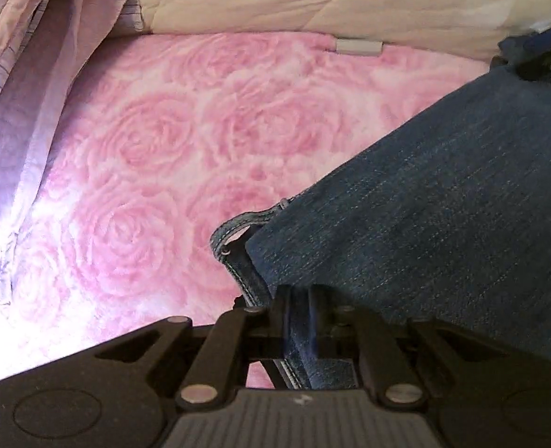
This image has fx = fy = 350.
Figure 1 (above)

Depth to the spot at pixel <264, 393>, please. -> 6.4 cm
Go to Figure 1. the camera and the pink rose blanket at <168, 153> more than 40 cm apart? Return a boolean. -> false
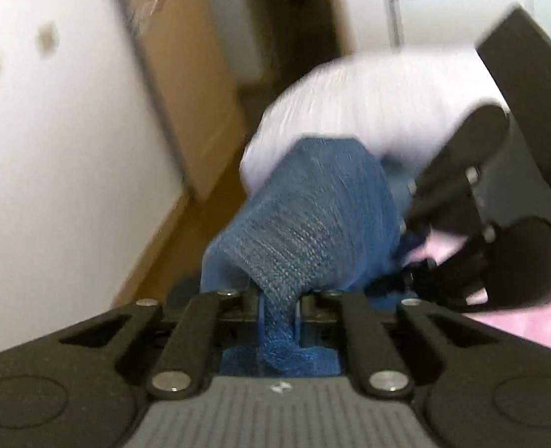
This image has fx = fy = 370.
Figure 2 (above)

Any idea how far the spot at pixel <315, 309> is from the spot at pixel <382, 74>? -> 66.8 cm
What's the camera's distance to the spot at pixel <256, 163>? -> 62.2 cm
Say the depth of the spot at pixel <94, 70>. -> 74.8 cm
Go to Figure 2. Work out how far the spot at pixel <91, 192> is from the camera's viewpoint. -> 77.6 cm
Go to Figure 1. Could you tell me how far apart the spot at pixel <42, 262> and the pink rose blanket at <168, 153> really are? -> 16.3 cm
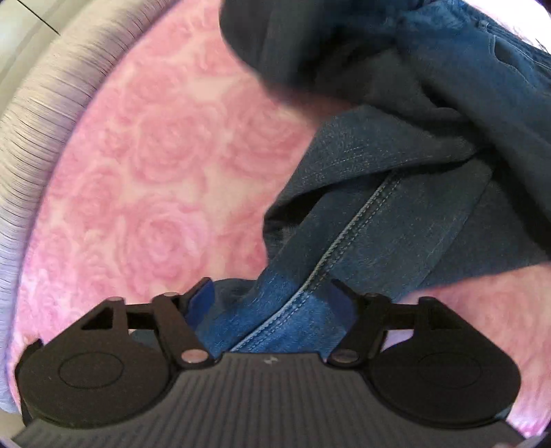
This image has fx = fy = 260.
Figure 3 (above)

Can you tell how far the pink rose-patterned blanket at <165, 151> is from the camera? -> 27.3 cm
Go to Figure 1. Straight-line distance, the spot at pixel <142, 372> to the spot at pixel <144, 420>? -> 1.6 cm
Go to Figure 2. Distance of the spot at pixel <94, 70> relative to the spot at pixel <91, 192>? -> 28.8 cm
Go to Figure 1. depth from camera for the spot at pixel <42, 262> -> 27.9 cm
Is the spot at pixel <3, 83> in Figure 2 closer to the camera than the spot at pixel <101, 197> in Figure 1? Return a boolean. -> false
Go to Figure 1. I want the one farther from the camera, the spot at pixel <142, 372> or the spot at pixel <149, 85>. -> the spot at pixel <149, 85>
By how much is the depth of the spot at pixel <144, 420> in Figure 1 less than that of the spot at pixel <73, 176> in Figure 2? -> 66.9 cm
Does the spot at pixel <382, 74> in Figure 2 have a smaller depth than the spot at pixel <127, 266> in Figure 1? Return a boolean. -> false
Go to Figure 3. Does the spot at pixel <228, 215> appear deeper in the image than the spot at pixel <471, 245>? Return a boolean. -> true
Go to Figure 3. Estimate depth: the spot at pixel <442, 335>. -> 6.1 cm
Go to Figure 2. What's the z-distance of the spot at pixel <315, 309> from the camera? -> 10.5 cm
